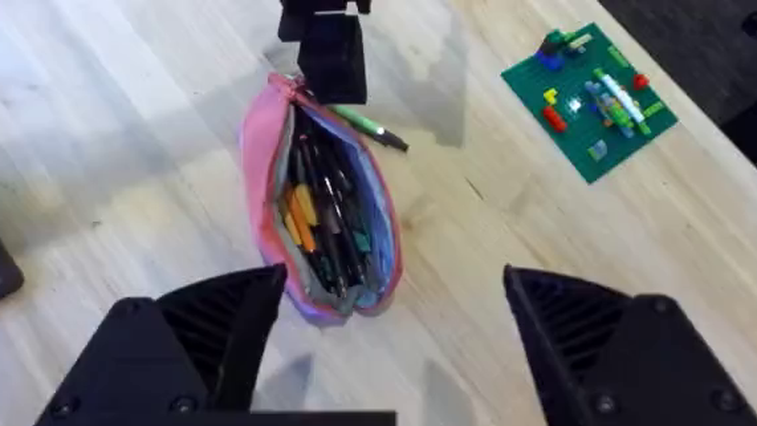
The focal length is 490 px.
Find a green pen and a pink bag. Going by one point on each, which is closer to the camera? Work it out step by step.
Green pen: pixel (362, 120), depth ≈ 49.5 cm
Pink bag: pixel (268, 124), depth ≈ 40.0 cm
Depths: 40.0 < 49.5
Closer: pink bag
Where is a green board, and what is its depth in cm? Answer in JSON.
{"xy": [530, 78], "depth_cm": 55.8}
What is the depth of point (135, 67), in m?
0.476
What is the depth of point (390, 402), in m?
0.422
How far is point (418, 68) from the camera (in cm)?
53.6
